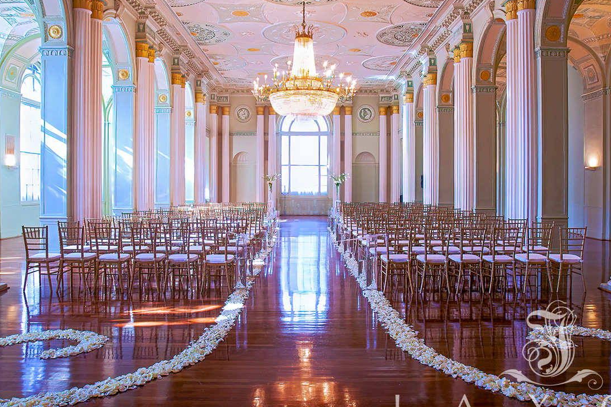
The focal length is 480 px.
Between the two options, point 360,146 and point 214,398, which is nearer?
point 214,398

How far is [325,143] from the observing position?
85.3 ft

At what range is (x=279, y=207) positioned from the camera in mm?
25803

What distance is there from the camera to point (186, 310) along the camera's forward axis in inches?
228

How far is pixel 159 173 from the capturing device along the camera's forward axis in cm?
1580

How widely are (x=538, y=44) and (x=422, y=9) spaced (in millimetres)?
5560

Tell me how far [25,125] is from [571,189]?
18.3 m

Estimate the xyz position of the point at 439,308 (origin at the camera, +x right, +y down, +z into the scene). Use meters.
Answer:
(1.60, 1.25, 5.83)

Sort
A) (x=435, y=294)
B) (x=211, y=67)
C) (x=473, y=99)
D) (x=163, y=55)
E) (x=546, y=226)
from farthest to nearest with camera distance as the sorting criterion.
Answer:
(x=211, y=67), (x=163, y=55), (x=473, y=99), (x=546, y=226), (x=435, y=294)

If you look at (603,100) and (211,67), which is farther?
(211,67)

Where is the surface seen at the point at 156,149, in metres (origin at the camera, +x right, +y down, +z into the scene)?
(-4.95, -1.79, 15.97)

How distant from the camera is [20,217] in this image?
1575 cm

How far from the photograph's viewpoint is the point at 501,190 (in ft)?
73.8

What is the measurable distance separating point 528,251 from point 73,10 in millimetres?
9014

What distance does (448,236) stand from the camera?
6.41m

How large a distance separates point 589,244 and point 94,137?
41.2 ft

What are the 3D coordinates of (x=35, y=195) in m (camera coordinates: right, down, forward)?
(-9.42, -0.30, 16.85)

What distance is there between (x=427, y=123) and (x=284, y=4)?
21.3 feet

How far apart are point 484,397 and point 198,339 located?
2.53 metres

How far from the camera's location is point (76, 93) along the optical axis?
9.32 meters

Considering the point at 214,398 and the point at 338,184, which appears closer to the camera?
the point at 214,398

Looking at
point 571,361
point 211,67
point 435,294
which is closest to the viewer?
point 571,361

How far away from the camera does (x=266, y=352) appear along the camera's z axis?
14.1 feet
